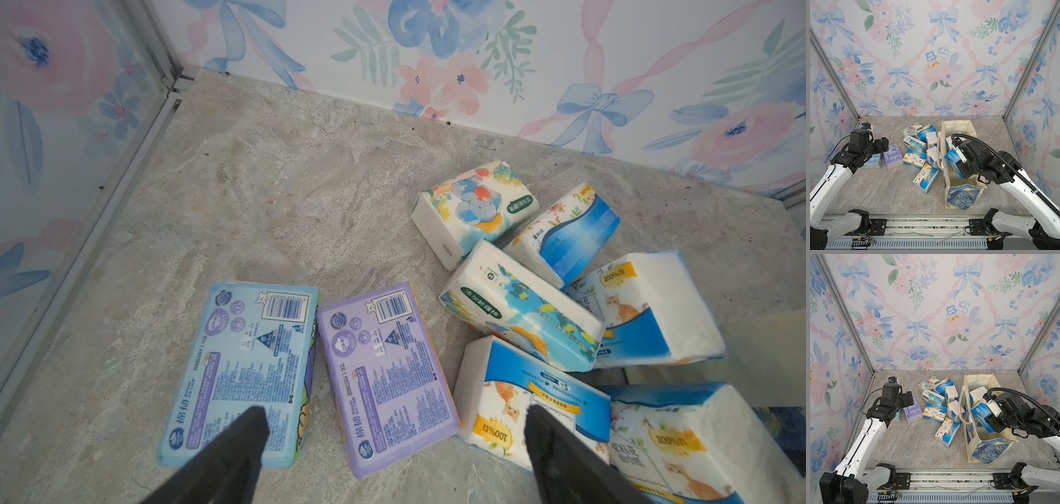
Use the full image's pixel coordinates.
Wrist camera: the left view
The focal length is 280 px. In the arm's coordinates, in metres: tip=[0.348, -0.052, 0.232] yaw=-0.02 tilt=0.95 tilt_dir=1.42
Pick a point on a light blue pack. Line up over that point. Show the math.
Light blue pack: at (243, 370)
Where the gripper would land: (361, 411)
Error right in the image ≈ -0.098 m
Error up in the image ≈ 0.027 m
Image right, in the arm's axes = (cos(yaw), sin(yaw)) = (cos(-0.02), sin(-0.02)) = (1.000, -0.020)
Image up, in the arm's axes = (-sin(yaw), cos(yaw)) = (0.020, 1.000)
Move = error right * image right + error up * image up = -0.098 * (1.000, -0.020) + 0.027 * (0.020, 1.000) = (-0.097, 0.029) m
Target = tip + move = (0.348, -0.052) + (-0.097, 0.029) = (0.251, -0.023) m
Distance to move = sqrt((-0.097)^2 + 0.029^2) = 0.101 m
Lined up before the move (within 0.02 m)? 0.101 >= 0.02, so no
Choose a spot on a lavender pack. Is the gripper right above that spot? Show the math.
Lavender pack: at (383, 375)
Where the gripper would land: (361, 411)
Error right in the image ≈ 0.017 m
Error up in the image ≈ 0.026 m
Image right, in the arm's axes = (cos(yaw), sin(yaw)) = (cos(-0.02), sin(-0.02)) = (1.000, -0.020)
Image up, in the arm's axes = (-sin(yaw), cos(yaw)) = (0.020, 1.000)
Move = error right * image right + error up * image up = 0.017 * (1.000, -0.020) + 0.026 * (0.020, 1.000) = (0.018, 0.026) m
Target = tip + move = (0.348, -0.052) + (0.018, 0.026) = (0.366, -0.026) m
Distance to move = sqrt(0.018^2 + 0.026^2) = 0.032 m
Lined up (within 0.02 m)? 0.032 >= 0.02, so no
